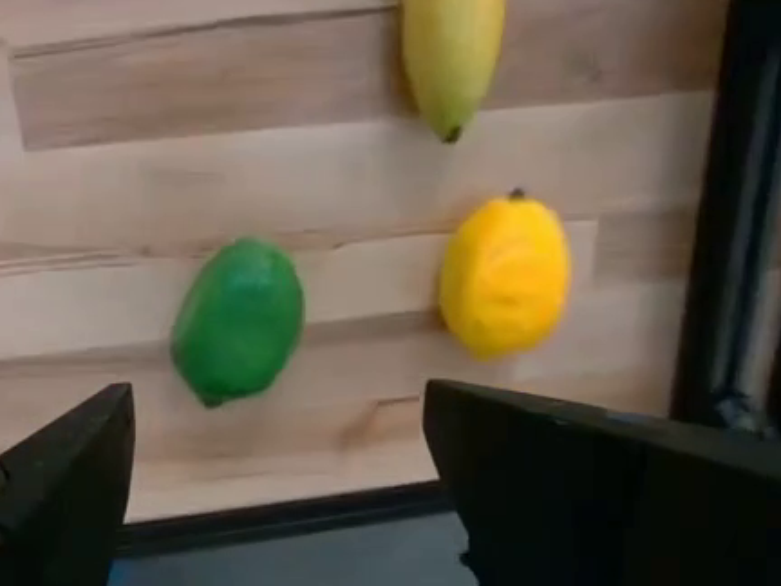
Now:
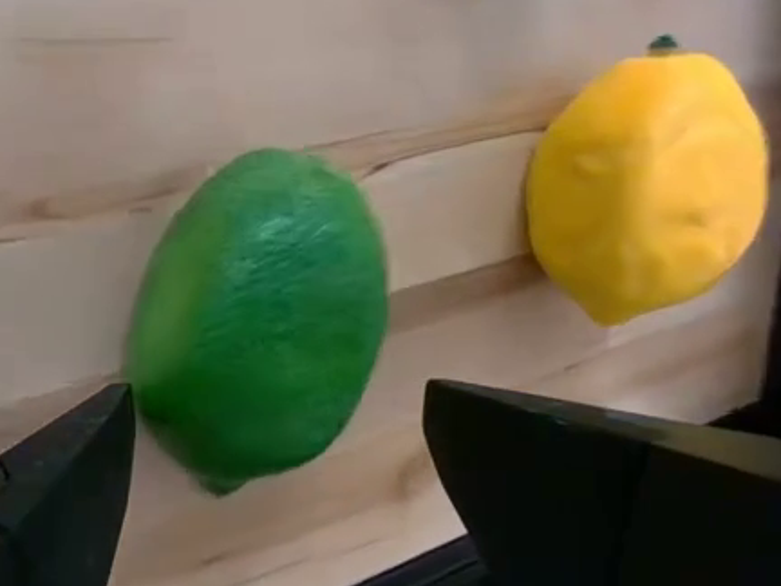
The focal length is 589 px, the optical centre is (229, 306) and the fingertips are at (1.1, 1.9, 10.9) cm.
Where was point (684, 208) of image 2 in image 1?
[503, 295]
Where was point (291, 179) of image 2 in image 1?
[254, 257]
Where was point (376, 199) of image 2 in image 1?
[334, 264]
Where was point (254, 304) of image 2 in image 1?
[227, 313]
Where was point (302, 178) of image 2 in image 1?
[260, 256]
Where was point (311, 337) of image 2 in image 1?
[254, 330]
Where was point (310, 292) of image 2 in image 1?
[255, 309]
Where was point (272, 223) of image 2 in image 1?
[240, 277]
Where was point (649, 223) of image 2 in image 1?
[477, 302]
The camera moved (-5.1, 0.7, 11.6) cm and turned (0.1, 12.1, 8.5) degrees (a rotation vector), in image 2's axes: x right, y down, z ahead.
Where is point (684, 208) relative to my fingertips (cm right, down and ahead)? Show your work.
Match in image 1: (503, 295)
Lens distortion: small
Corrected for the turn = (503, 295) rotated by (-0.1, -12.1, -8.5) degrees = (360, 268)
Parallax in x = 360 - 684 = -324 px
Pixels from centre = 360 - 229 = 131 px
Depth = (focal length * move right - pixels from centre * move ahead) / parallax = (589 * (-5.1) - 131 * 11.6) / (-324) = (-3003.9 - 1519.6) / (-324) = -4523.5 / (-324) = 14.0 cm
Right of the camera ~ 11.0 cm
Down from the camera ~ -2.4 cm
From the fingertips = (right, down, depth) - fingertips = (11.0, -2.4, 14.0) - (1.1, 1.9, 10.9) = (9.9, -4.3, 3.1) cm
Between the fingers? no
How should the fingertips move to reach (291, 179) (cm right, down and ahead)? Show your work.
Match in image 1: (254, 257)
Lens distortion: small
Corrected for the turn = (254, 257) rotated by (-0.1, -12.1, -8.5) degrees = (121, 263)
Parallax in x = 121 - 291 = -170 px
Pixels from centre = 121 - 229 = -108 px
Depth = (focal length * move right - pixels from centre * move ahead) / parallax = (589 * (-5.1) - (-108) * 11.6) / (-170) = (-3003.9 - (-1252.8)) / (-170) = -1751.1 / (-170) = 10.3 cm
Right of the camera = (x - centre x) * depth / focal length = (291 - 229) * 10.3 / 589 = 1.1 cm
Down from the camera = (y - centre y) * depth / focal length = (179 - 306) * 10.3 / 589 = -2.2 cm
From the fingertips = (right, down, depth) - fingertips = (1.1, -2.2, 10.3) - (1.1, 1.9, 10.9) = (0.0, -4.1, -0.6) cm
Between the fingers? no
